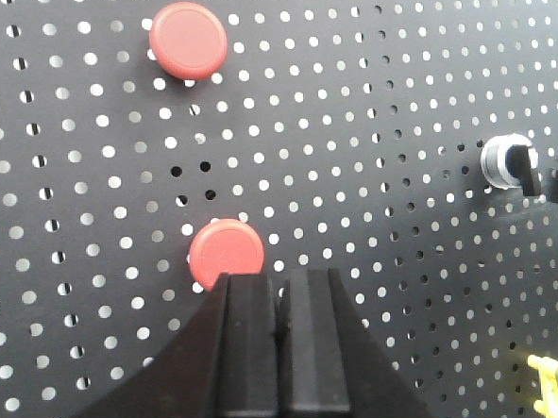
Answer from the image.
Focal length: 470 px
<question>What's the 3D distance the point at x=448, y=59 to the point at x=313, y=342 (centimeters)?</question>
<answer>28.3 cm</answer>
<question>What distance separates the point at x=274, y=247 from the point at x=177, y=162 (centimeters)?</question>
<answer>7.3 cm</answer>
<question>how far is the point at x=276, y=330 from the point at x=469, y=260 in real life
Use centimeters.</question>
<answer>26.1 cm</answer>
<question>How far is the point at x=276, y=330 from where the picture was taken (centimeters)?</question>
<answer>9.6 cm</answer>
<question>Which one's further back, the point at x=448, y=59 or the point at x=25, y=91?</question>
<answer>the point at x=448, y=59</answer>
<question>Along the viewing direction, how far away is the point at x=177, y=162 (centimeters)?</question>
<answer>24.9 cm</answer>
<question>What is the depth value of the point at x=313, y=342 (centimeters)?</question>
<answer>8.8 cm</answer>
